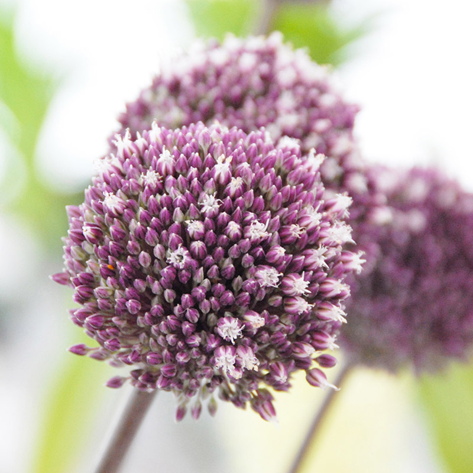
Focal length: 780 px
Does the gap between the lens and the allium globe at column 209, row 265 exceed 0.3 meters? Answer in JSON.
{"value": false}

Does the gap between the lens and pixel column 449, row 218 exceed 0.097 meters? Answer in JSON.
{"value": true}

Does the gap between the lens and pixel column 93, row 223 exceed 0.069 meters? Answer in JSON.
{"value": true}

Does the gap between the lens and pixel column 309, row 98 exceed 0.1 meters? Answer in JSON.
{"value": true}

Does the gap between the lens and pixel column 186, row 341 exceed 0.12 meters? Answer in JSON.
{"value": true}

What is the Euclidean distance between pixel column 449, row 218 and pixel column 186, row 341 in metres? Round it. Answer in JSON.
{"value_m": 0.10}

